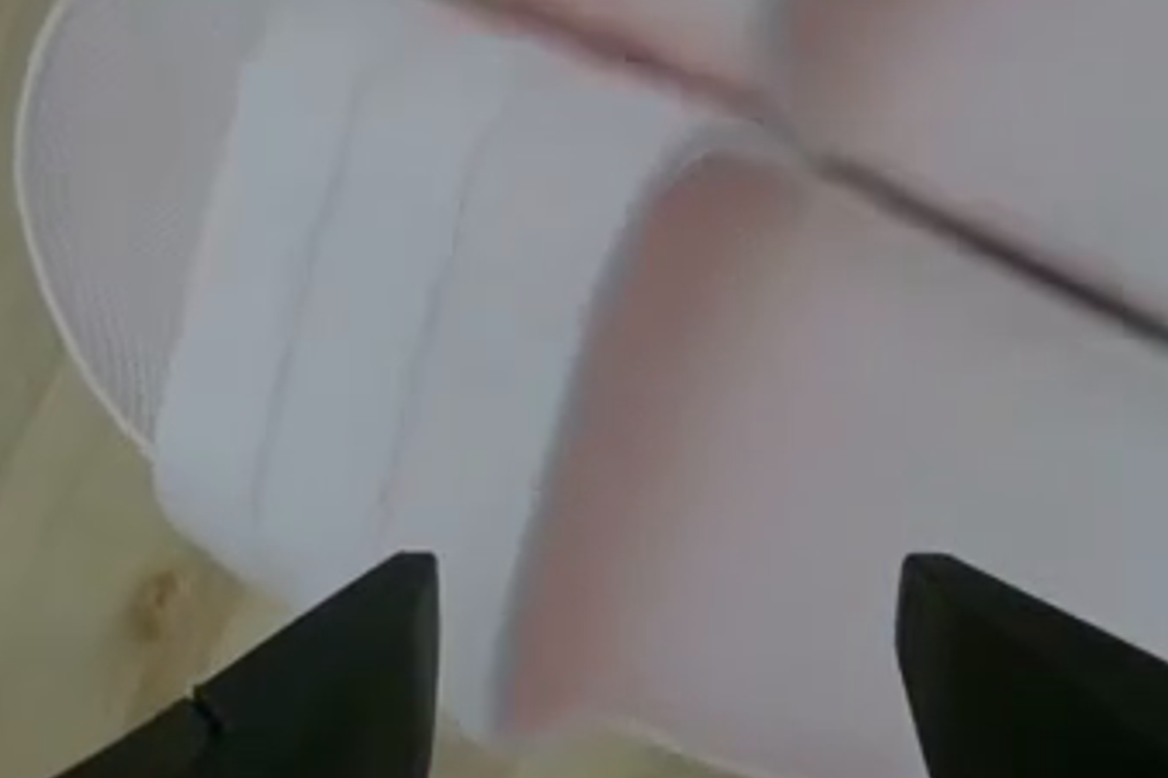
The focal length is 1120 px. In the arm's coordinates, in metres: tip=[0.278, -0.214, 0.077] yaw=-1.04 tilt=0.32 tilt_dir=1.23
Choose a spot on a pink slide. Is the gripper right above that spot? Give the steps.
Pink slide: pixel (865, 395)
Going straight down, the gripper lands at: (742, 481)
Gap right in the image ≈ 0.020 m
Gap up in the image ≈ 0.015 m
Image right, in the arm's axes = (cos(yaw), sin(yaw)) = (cos(-1.04), sin(-1.04)) = (0.506, -0.862)
Image up, in the arm's axes = (-sin(yaw), cos(yaw)) = (0.862, 0.506)
Move = gap right × image right + gap up × image up = 0.020 × (0.506, -0.862) + 0.015 × (0.862, 0.506) = (0.023, -0.010) m
Goal = tip + move = (0.278, -0.214) + (0.023, -0.010) = (0.301, -0.224) m
Length of the move = √(0.023² + (-0.010)²) = 0.025 m
Lined up (within 0.02 m)? 0.025 ≥ 0.02, so no
